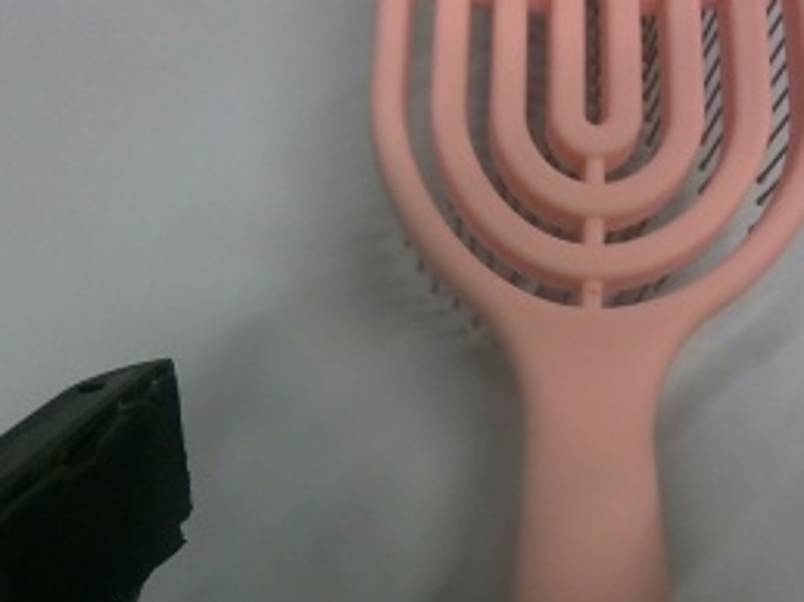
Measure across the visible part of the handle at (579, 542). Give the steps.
Actual size ≈ 2.0 cm
Edge pixels: (518, 542), (662, 542)
Size in pixels = 662 - 518 = 144 px
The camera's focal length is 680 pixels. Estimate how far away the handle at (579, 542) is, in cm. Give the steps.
Depth = focal length · actual size / size in pixels = 680 · 2.0 / 144 = 9.4 cm
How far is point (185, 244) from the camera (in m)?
0.139
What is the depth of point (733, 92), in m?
0.106
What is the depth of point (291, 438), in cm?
12.7
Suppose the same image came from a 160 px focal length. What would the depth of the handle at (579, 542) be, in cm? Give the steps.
Depth = focal length · actual size / size in pixels = 160 · 2.0 / 144 = 2.2 cm
